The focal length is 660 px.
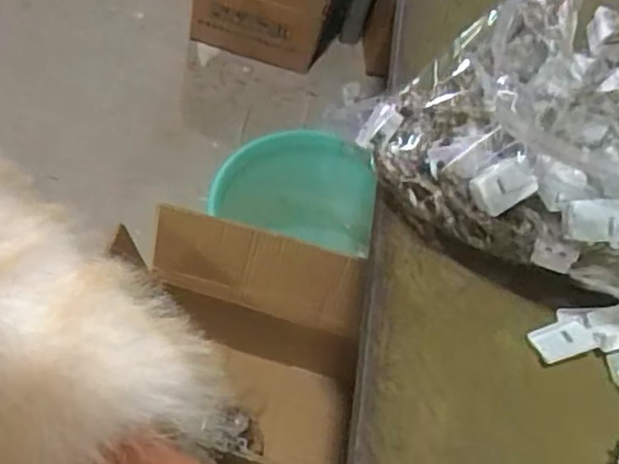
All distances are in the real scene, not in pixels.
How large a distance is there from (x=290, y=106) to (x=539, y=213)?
3.694ft

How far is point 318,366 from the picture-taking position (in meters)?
1.053

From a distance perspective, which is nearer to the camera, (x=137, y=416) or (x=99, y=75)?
(x=137, y=416)

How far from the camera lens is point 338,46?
151.7 cm

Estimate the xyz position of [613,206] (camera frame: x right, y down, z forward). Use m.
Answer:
(0.132, -0.011, 0.324)

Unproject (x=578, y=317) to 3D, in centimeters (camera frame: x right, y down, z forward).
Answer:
(13.3, 4.5, 36.4)

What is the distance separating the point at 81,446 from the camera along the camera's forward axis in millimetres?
217

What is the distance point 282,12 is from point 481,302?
1102 millimetres

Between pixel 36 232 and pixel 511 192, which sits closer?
pixel 36 232

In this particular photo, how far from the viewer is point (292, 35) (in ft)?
4.563

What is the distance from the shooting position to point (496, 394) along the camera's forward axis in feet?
1.124

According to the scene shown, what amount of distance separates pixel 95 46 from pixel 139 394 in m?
1.269

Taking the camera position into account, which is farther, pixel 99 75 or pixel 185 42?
pixel 185 42

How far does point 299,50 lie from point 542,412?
1.197m

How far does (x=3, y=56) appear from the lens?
1.342 m

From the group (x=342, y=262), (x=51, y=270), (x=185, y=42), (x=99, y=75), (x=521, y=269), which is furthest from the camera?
(x=185, y=42)

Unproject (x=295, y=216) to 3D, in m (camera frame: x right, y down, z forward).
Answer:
(-0.035, -0.027, 1.241)

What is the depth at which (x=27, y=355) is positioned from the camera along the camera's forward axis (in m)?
0.230

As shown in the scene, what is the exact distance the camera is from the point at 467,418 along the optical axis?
33.1 cm

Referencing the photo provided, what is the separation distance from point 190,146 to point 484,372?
1.026 meters

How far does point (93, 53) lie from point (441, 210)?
3.783 ft

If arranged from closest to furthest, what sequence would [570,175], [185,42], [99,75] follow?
[570,175], [99,75], [185,42]

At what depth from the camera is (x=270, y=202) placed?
1.227m
